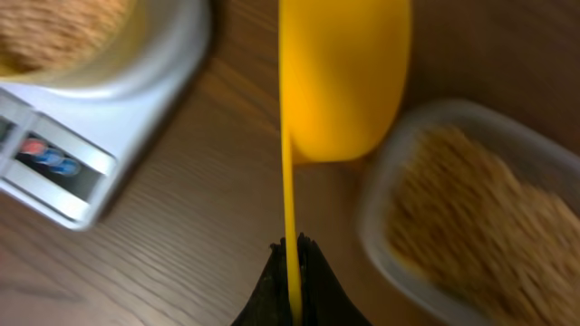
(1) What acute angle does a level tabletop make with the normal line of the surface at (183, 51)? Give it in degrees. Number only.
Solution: 21
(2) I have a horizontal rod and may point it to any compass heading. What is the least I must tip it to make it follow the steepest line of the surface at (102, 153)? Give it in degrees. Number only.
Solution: 5
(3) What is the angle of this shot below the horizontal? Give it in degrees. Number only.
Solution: 82
